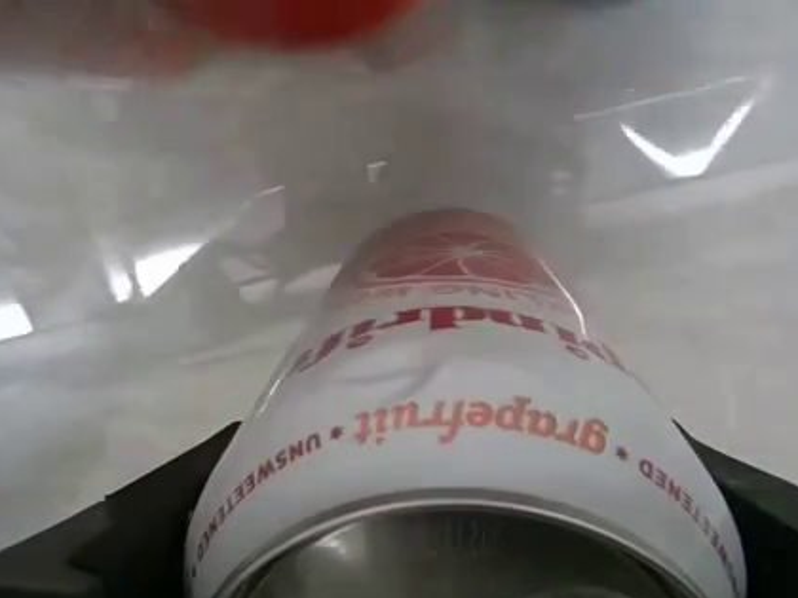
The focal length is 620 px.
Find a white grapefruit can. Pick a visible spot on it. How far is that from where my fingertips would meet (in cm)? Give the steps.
Where the fingertips would meet: at (452, 454), depth ≈ 11.0 cm
White grapefruit can: at (453, 401), depth ≈ 6.6 cm
Forward = object depth − fingertip depth = 6.6 − 11.0 = -4.4 cm
Right of the fingertips ≈ -0.4 cm
Down from the fingertips ≈ -1.3 cm
Distance = √(forward² + right² + down²) = √((-4.4)² + (-0.4)² + (-1.3)²) = 4.6 cm
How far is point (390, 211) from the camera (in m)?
0.197
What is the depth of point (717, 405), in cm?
21.5
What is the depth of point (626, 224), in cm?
19.5
